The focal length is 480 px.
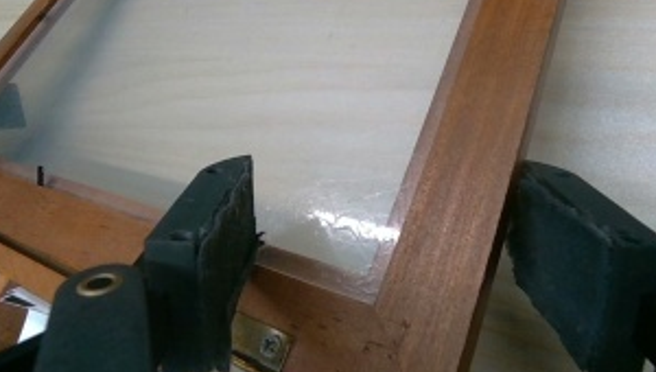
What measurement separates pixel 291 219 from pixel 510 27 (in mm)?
96

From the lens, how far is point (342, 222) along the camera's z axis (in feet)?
0.504

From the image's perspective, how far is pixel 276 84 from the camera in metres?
0.188

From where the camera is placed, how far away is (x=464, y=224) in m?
0.080

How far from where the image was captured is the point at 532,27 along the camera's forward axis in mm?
90

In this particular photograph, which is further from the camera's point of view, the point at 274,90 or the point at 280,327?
the point at 274,90

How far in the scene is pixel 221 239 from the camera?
7.7cm

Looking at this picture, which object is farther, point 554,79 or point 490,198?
point 554,79

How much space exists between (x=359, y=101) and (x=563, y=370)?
0.101 m

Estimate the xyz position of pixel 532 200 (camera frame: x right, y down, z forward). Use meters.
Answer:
(0.036, 0.002, 0.081)

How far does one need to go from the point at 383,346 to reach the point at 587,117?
0.090 metres

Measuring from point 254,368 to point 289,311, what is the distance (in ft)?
0.040

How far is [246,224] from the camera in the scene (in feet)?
0.301

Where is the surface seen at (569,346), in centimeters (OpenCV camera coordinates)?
(3.9, 2.6, 7.5)

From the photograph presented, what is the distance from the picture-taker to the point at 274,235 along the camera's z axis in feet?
0.538

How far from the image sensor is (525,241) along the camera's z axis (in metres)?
0.086

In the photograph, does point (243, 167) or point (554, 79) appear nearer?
point (243, 167)
